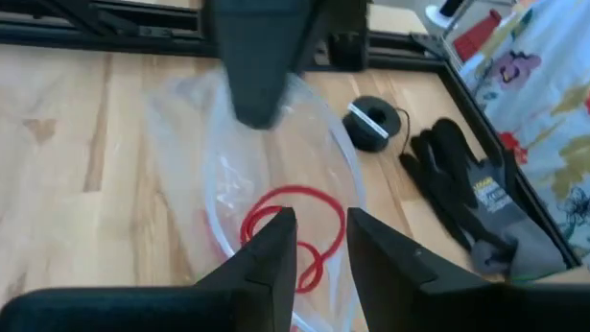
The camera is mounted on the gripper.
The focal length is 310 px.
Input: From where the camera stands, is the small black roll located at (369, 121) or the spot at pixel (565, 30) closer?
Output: small black roll located at (369, 121)
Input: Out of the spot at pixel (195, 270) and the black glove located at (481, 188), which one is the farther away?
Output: black glove located at (481, 188)
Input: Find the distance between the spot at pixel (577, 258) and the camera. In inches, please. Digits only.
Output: 14.2
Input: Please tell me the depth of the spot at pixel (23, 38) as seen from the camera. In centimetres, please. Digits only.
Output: 34.0
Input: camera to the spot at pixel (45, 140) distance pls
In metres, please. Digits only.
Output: 0.293
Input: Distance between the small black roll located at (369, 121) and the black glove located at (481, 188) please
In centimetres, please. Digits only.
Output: 16.6
